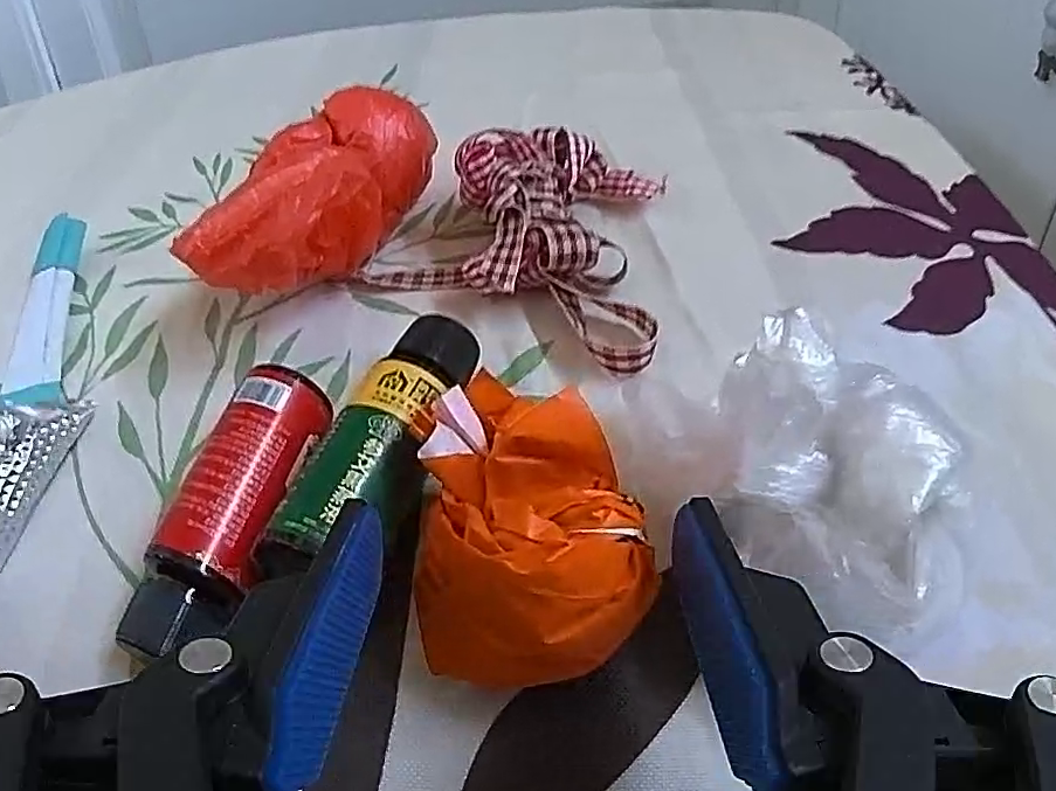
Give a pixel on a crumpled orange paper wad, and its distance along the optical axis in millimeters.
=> (x=528, y=555), 104 millimetres
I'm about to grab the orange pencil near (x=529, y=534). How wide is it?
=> orange pencil not visible
